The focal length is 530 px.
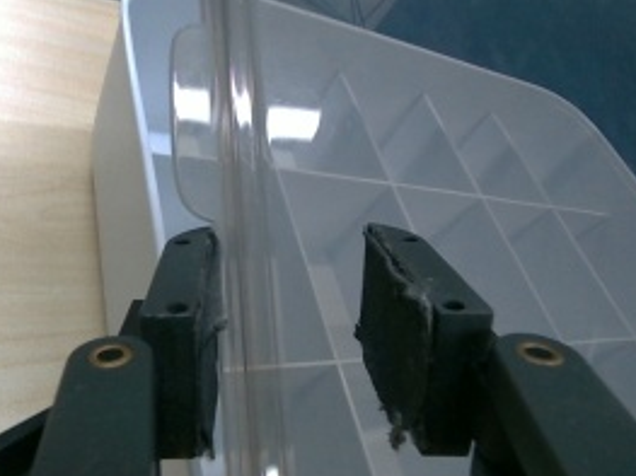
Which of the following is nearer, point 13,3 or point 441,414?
point 441,414

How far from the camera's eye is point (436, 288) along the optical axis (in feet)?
0.270

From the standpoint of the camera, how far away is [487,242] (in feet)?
0.874

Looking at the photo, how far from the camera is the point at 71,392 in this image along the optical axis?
0.060 metres

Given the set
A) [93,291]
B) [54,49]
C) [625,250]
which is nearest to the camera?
[93,291]

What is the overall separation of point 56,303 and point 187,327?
0.141 metres

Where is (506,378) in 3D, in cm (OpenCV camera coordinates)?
(2.3, 1.7, 6.9)

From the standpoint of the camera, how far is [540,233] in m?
0.304

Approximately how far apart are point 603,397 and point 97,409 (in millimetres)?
58

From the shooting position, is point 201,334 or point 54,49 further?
point 54,49

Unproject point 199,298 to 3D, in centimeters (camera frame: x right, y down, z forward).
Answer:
(-1.8, 0.9, 7.8)

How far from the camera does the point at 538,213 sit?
1.005ft

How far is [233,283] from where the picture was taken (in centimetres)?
9.3

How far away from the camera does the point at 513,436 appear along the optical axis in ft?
0.211

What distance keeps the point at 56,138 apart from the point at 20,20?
0.083 metres

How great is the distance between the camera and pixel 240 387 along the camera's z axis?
0.089 m

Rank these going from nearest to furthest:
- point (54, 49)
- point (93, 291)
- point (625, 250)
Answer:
point (93, 291), point (54, 49), point (625, 250)

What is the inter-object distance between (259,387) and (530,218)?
0.251 meters

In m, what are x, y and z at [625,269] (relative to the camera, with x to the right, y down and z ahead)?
(0.166, 0.017, 0.311)

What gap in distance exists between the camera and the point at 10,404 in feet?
0.525

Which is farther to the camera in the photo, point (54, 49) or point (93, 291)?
point (54, 49)

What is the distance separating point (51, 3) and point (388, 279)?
0.286 meters
